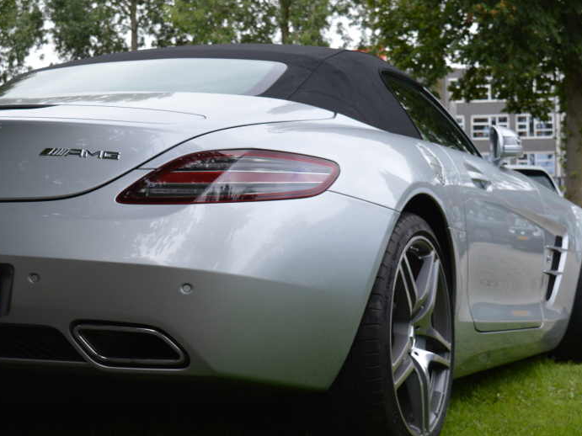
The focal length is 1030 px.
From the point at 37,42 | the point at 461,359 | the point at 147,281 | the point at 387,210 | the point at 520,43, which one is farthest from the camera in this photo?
the point at 37,42

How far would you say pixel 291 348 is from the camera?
277cm

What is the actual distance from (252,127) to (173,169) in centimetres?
34

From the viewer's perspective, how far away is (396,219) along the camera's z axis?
10.4ft

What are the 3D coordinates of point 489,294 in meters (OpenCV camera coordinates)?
(0.77, 0.30, 4.13)

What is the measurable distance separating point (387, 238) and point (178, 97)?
2.55 feet

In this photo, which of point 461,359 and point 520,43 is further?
point 520,43

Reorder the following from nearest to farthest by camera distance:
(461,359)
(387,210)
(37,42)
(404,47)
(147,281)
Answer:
(147,281) → (387,210) → (461,359) → (404,47) → (37,42)

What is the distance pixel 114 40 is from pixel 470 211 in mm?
40160

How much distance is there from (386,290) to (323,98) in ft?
2.56

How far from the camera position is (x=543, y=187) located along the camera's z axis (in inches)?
209

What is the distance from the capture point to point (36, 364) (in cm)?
270

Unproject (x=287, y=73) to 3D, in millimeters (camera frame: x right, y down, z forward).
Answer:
(-11, -500, 3568)

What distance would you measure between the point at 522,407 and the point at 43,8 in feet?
134

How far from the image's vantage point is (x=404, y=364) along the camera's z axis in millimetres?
3274

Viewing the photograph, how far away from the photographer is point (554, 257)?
199 inches

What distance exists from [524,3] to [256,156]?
13.6m

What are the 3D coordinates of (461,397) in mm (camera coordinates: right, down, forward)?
(708, 746, 4413)

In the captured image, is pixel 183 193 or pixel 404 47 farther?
pixel 404 47

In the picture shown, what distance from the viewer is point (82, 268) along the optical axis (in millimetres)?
2599

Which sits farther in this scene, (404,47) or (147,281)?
(404,47)

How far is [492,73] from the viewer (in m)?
17.9

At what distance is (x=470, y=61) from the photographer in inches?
669
